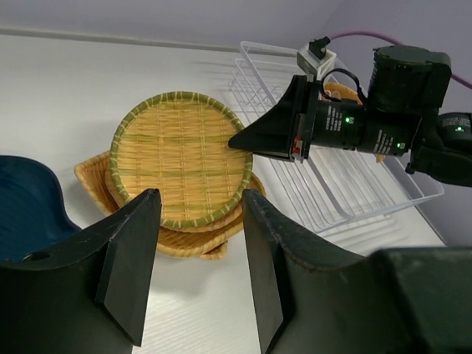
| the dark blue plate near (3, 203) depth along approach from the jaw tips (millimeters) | 112 |
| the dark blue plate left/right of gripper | left |
